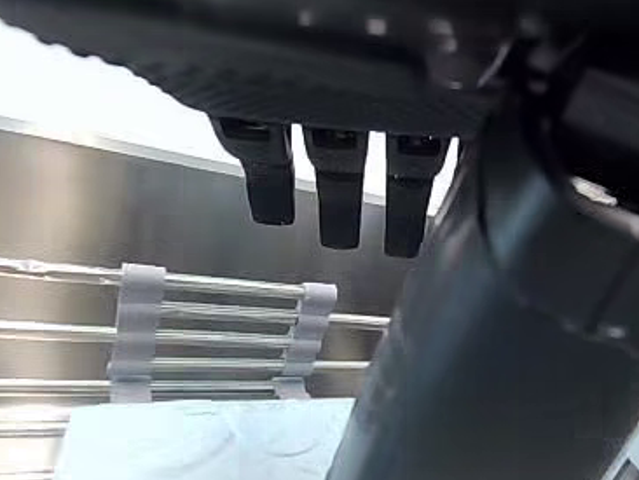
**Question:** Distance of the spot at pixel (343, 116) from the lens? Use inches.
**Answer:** Approx. 3.0 in

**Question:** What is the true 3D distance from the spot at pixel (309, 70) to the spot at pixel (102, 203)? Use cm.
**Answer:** Approx. 30.6 cm

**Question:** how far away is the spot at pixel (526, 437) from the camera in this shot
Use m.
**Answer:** Approx. 0.060 m

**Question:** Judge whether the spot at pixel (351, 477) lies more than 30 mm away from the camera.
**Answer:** Yes

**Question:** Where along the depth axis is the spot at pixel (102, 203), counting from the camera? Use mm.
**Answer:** Approx. 344 mm

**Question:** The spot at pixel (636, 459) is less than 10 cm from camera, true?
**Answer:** No

